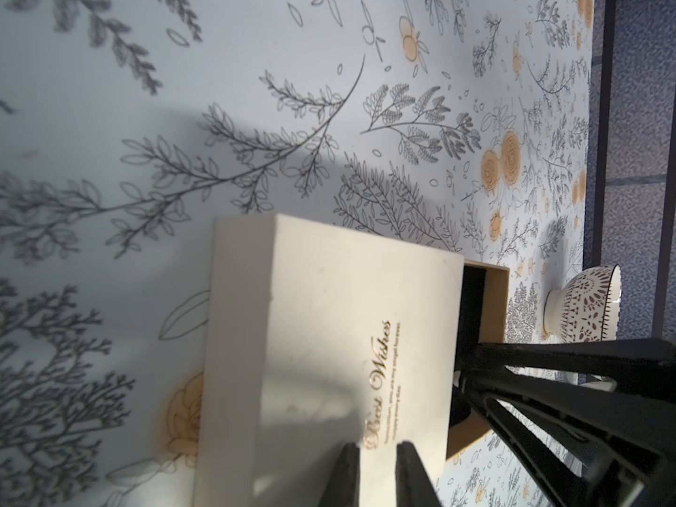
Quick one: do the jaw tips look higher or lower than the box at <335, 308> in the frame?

lower

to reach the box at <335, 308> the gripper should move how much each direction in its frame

left: 1.0 centimetres, up: 4.3 centimetres and forward: 1.0 centimetres

